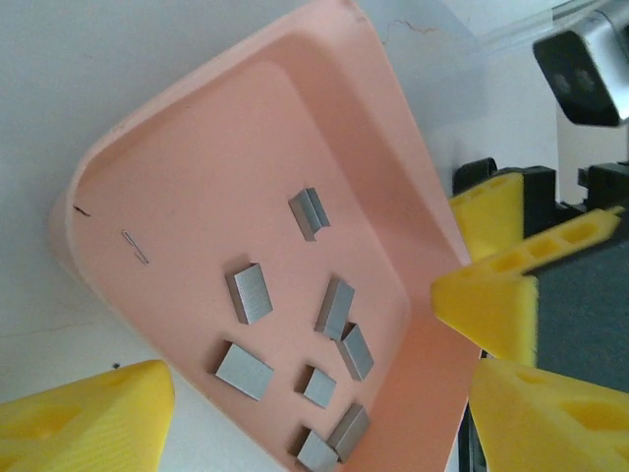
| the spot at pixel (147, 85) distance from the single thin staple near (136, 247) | 52 millimetres |
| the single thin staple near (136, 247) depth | 118 millimetres |
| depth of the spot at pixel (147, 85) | 123 millimetres |
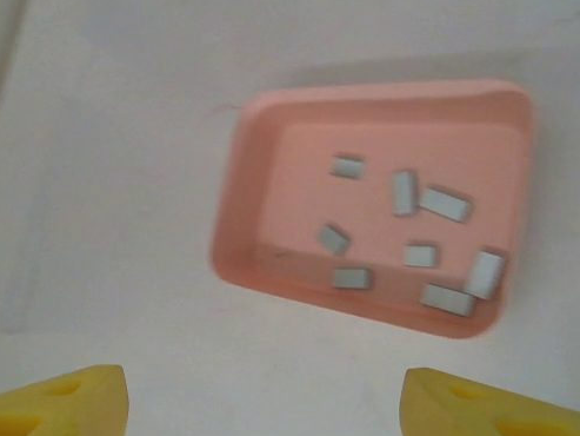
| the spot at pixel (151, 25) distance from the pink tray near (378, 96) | 289 millimetres |
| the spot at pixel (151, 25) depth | 458 millimetres |
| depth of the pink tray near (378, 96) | 281 millimetres |
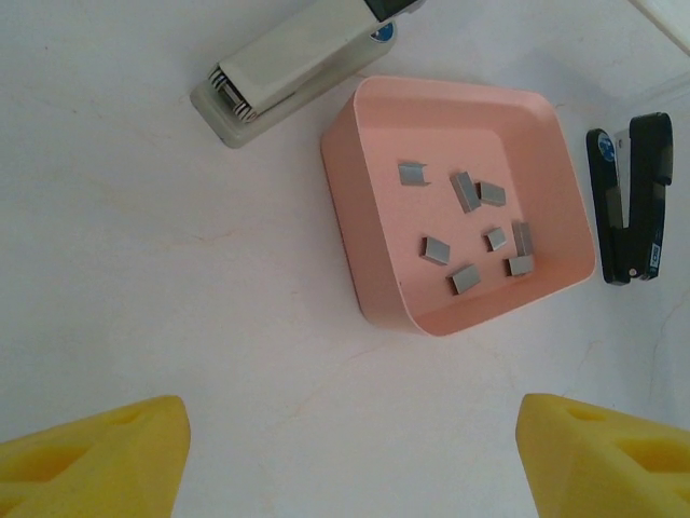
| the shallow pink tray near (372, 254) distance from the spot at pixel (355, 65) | 127 millimetres |
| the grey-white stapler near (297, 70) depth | 185 millimetres |
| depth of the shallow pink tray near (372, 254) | 201 millimetres |
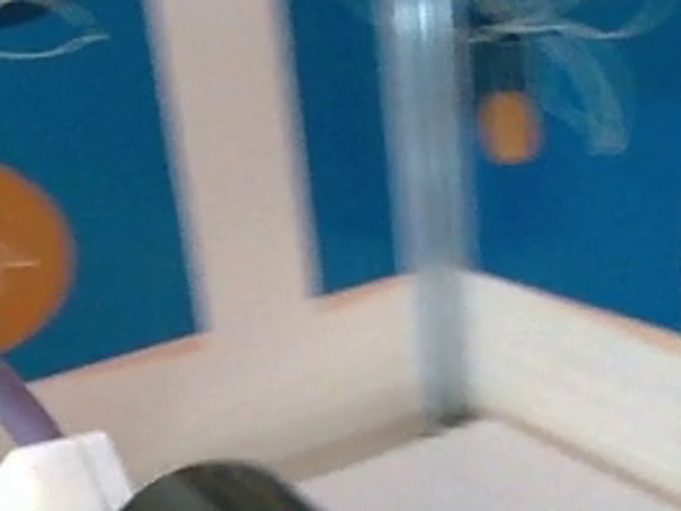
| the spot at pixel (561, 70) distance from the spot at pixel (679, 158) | 124 millimetres |
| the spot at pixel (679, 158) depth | 739 millimetres |
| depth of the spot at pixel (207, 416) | 892 millimetres |
